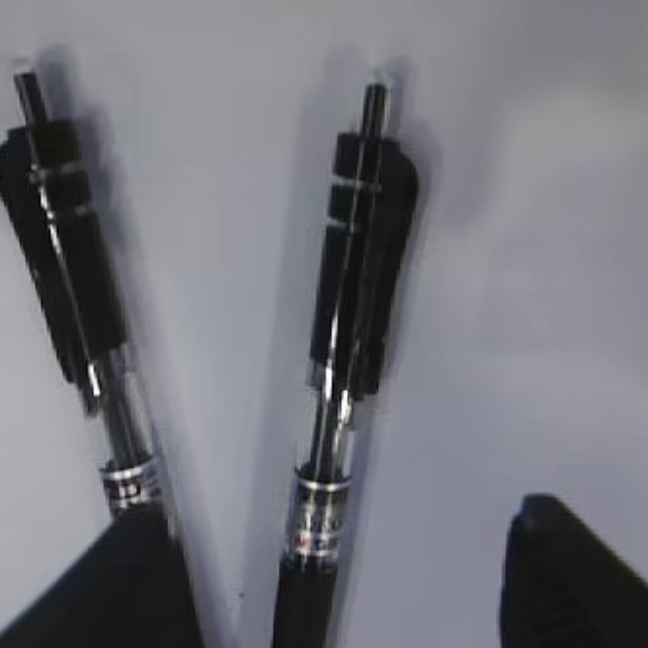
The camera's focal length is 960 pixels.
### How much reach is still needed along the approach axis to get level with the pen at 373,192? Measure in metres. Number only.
0.066

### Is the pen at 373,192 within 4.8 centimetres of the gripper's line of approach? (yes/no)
Yes

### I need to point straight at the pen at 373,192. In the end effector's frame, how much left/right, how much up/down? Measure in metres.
0.009 to the right, then 0.024 up

